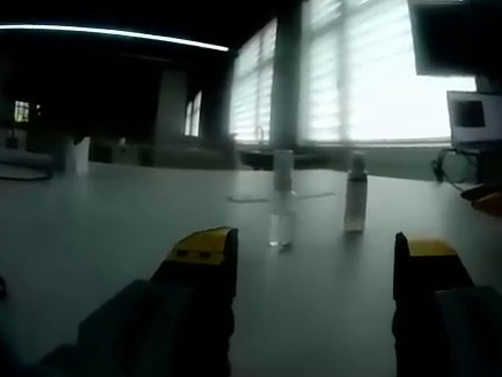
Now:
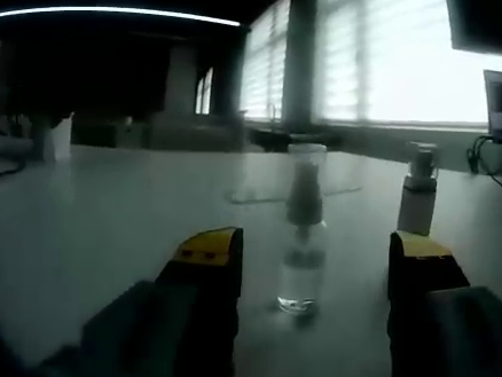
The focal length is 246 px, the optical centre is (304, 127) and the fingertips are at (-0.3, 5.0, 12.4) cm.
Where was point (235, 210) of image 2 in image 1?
[230, 220]
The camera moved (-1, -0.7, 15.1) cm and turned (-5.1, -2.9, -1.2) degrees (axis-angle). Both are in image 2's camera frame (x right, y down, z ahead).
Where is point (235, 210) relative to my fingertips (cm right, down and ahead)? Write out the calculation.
Same point in image 1: (230, 220)
Lens distortion: too large to triangulate
Depth by eye ≈ 35.5 cm
Right of the camera ≈ -10.8 cm
Down from the camera ≈ 12.8 cm
From the fingertips = (right, down, depth) - fingertips = (-10.8, 12.8, 35.5) - (-0.3, 5.0, 12.4) = (-10.5, 7.8, 23.1) cm
Between the fingers? no
